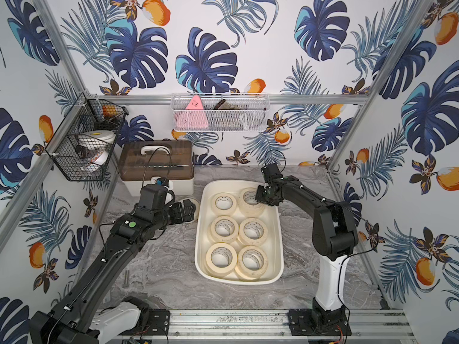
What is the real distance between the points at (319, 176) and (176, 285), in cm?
89.2
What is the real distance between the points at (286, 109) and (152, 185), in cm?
72.6
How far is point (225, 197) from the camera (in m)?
1.062
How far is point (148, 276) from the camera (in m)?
0.863
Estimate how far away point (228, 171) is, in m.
1.218
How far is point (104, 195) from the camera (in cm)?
115.0
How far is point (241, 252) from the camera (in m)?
0.846
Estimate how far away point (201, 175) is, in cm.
120.6
